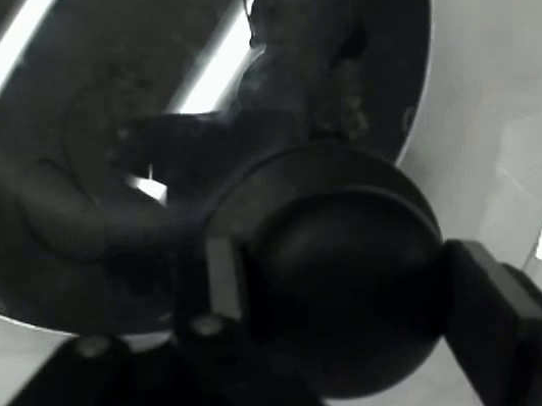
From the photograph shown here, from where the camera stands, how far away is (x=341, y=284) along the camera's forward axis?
16.3 cm

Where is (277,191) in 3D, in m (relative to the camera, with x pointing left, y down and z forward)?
(-0.001, -0.003, 0.171)

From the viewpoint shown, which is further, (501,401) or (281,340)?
(281,340)

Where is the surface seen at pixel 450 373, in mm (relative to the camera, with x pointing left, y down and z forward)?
(-107, 103, 463)

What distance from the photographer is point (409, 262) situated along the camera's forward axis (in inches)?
6.51

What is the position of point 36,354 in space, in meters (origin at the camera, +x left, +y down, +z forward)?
(0.136, 0.088, 0.422)

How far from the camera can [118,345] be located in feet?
0.38

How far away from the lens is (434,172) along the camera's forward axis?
43.3 centimetres

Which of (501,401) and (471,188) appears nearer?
(501,401)

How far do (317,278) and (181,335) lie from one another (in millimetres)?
45

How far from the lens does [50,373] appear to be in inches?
4.29

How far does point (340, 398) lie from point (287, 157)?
0.06 meters

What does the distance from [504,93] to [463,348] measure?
296mm

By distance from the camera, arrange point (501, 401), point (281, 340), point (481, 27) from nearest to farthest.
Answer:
point (501, 401) < point (281, 340) < point (481, 27)

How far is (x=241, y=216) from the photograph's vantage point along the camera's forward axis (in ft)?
0.56

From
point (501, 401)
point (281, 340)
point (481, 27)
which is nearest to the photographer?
point (501, 401)

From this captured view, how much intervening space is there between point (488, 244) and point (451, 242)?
11.35 inches

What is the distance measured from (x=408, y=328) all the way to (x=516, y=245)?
303 mm

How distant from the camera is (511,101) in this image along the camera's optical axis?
429 millimetres

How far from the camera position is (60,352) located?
4.50 inches

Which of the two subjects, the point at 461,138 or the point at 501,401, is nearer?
the point at 501,401

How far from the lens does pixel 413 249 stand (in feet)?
0.54

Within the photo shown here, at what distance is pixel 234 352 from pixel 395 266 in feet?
0.19
